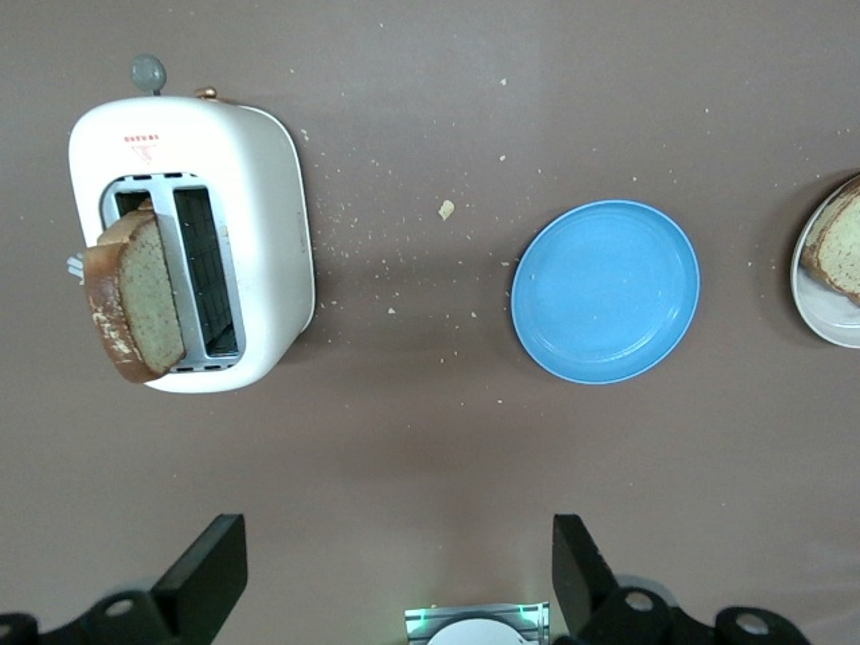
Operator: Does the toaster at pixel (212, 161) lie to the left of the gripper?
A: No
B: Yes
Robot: B
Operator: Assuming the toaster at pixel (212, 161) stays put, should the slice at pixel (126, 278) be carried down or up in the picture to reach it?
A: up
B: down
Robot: A
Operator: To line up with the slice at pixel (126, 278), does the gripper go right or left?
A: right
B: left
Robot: B
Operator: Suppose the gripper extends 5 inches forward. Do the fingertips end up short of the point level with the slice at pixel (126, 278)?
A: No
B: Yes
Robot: B
